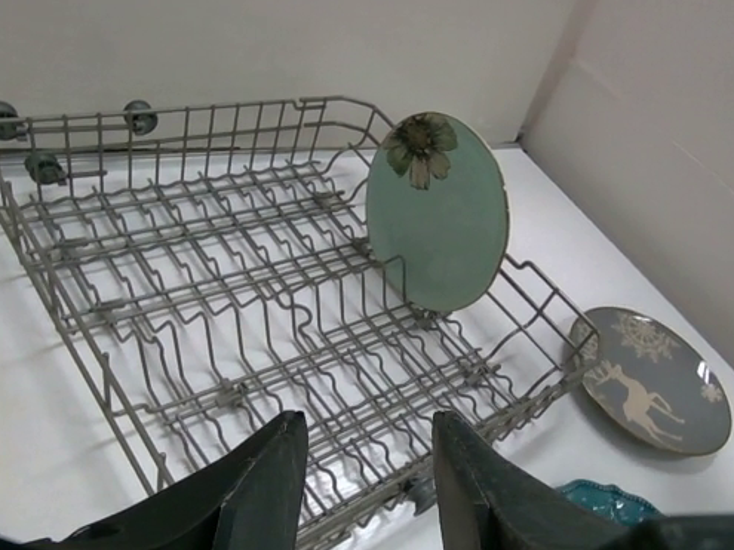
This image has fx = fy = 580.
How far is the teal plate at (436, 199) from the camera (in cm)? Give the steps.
Actual size ~ 19.2 cm
Opposite edges: (437, 113), (437, 310)
Size in pixels = 310 - 113 = 197 px
Depth = focal length * actual size / size in pixels = 580 * 19.2 / 197 = 56.5 cm
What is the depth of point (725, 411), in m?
0.68
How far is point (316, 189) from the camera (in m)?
0.72
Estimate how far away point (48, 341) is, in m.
0.47
